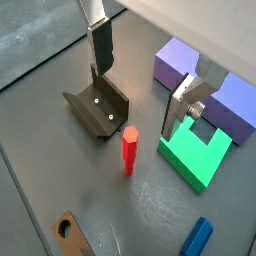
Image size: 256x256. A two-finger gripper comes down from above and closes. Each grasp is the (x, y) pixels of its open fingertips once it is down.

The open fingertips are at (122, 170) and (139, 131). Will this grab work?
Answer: Yes

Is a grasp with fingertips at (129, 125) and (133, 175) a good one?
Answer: Yes

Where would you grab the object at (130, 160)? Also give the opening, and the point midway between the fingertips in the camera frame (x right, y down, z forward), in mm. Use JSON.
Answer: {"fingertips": [[116, 148], [143, 149]], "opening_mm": 42, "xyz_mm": [7, 25, 243]}

